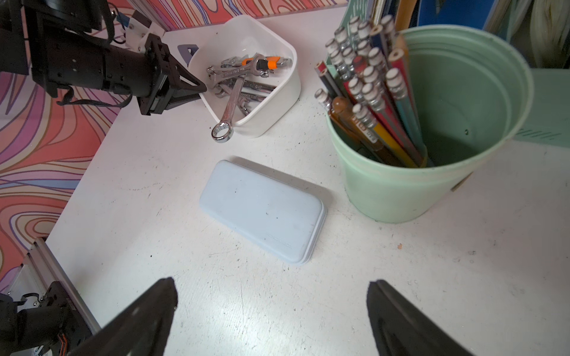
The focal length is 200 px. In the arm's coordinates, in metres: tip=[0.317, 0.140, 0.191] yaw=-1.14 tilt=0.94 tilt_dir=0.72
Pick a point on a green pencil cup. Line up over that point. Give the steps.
Green pencil cup: at (470, 73)
Going straight down, the gripper lands at: (331, 280)
Error right in the image ≈ 0.127 m
Error up in the image ≈ 0.128 m
Image right, in the arm's axes = (cos(yaw), sin(yaw)) = (cos(-1.14), sin(-1.14)) = (0.418, -0.909)
Image up, in the arm's axes = (-sin(yaw), cos(yaw)) = (0.909, 0.418)
Move = error right * image right + error up * image up = 0.127 * (0.418, -0.909) + 0.128 * (0.909, 0.418) = (0.169, -0.062) m
Goal = tip + move = (0.317, 0.140) + (0.169, -0.062) = (0.486, 0.078) m
Length of the move = sqrt(0.169^2 + (-0.062)^2) = 0.180 m
Lined up before moving (within 0.02 m)? 0.180 >= 0.02, so no
